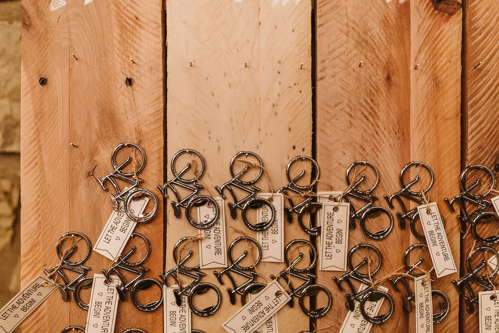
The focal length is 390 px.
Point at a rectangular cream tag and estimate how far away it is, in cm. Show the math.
Position in the image: (436, 240)
Opposite edges: (426, 205), (447, 274)
Size in the image = √((447 - 426)² + (274 - 205)²) = 72 px
Actual size ≈ 6.4 cm
Distance from the camera = focal length · actual size / size in the image = 390 · 6.4 / 72 = 34.7 cm
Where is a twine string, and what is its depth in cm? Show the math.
Position in the image: (62, 255)
Opposite edges: (52, 283), (72, 235)
Size in the image = √((72 - 52)² + (283 - 235)²) = 52 px
Actual size ≈ 4.7 cm
Distance from the camera = focal length · actual size / size in the image = 390 · 4.7 / 52 = 35.2 cm
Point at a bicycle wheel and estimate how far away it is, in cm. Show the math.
Position in the image: (137, 196)
Opposite edges: (139, 188), (140, 222)
Size in the image = √((140 - 139)² + (222 - 188)²) = 34 px
Actual size ≈ 3.1 cm
Distance from the camera = focal length · actual size / size in the image = 390 · 3.1 / 34 = 35.6 cm
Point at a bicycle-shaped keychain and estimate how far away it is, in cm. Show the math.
Position in the image: (193, 278)
Opposite edges: (174, 247), (208, 315)
Size in the image = √((208 - 174)² + (315 - 247)²) = 76 px
Actual size ≈ 6.8 cm
Distance from the camera = focal length · actual size / size in the image = 390 · 6.8 / 76 = 34.9 cm
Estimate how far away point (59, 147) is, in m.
0.36
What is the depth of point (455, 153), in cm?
35.5
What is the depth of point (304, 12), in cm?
34.5
